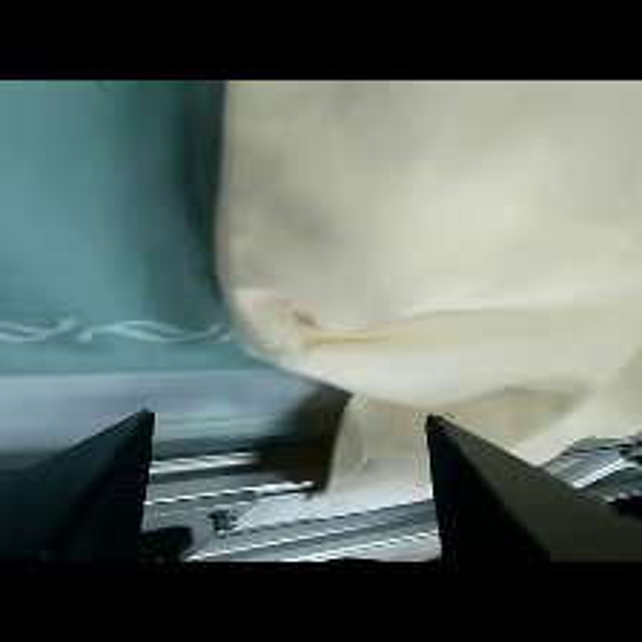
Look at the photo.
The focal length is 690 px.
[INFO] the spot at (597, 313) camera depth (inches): 9.8
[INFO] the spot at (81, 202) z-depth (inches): 5.2
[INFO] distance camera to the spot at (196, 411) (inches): 8.9
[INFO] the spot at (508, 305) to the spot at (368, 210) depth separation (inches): 2.5
